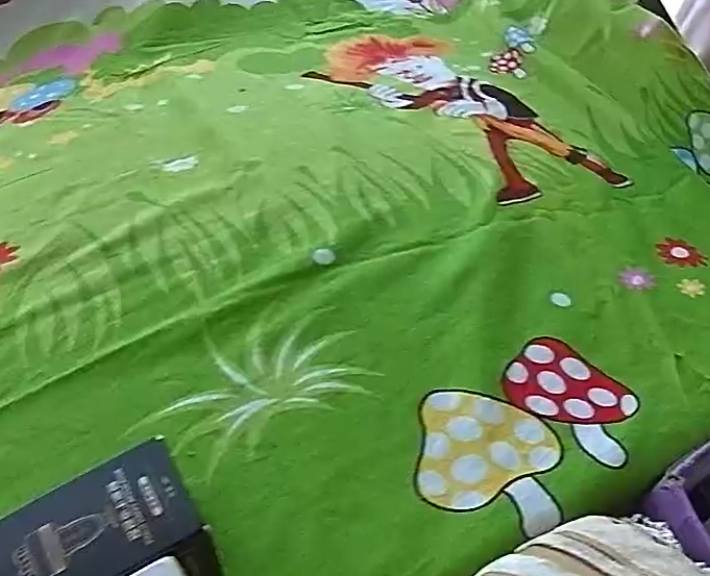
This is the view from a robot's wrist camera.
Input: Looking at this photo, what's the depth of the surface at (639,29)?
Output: 447 millimetres, roughly.
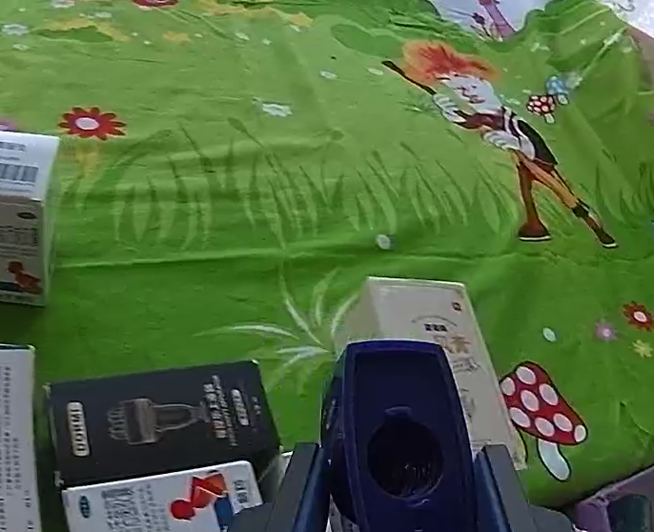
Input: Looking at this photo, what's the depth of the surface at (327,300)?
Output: 306 millimetres, roughly.
